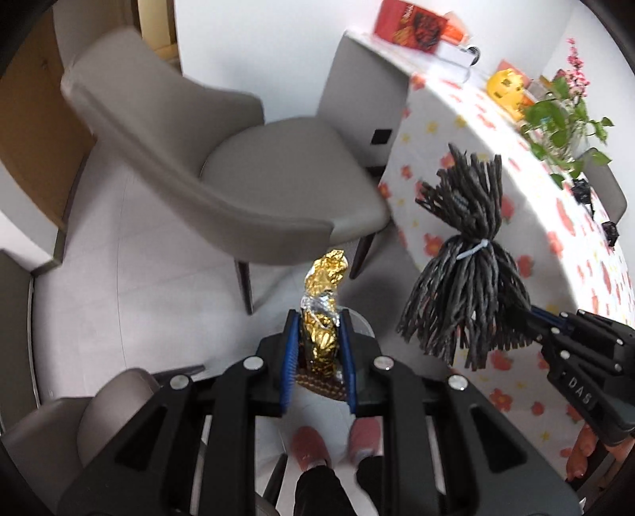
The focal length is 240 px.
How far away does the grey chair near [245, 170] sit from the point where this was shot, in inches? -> Depth: 22 in.
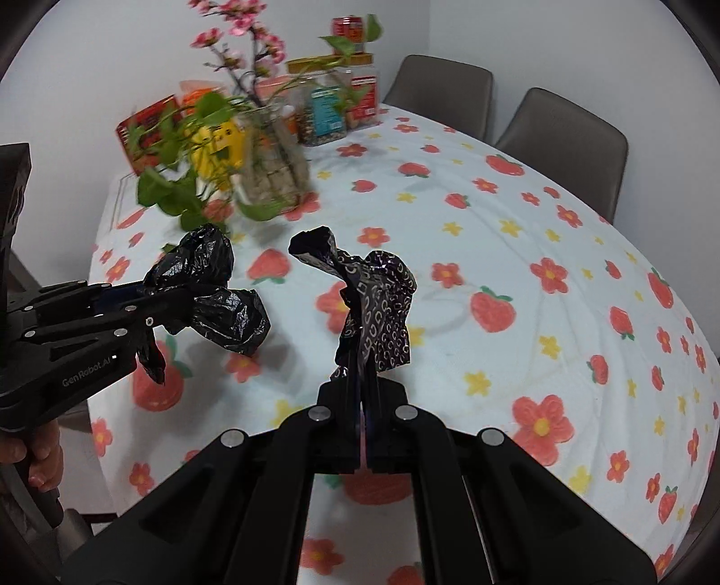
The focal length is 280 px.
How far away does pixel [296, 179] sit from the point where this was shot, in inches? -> Depth: 13 in.
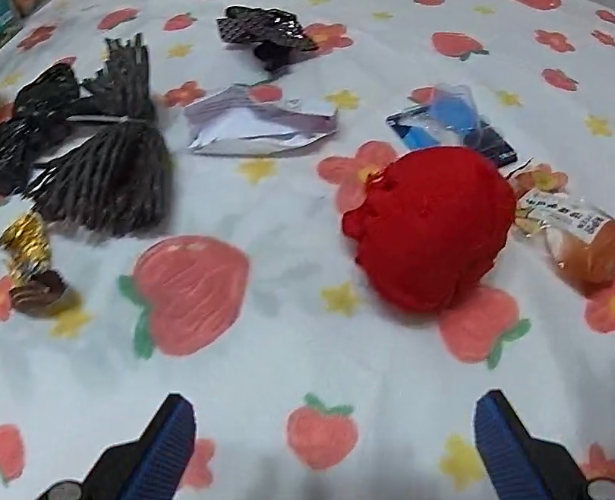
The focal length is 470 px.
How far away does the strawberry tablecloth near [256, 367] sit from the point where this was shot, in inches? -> Depth: 9 in.
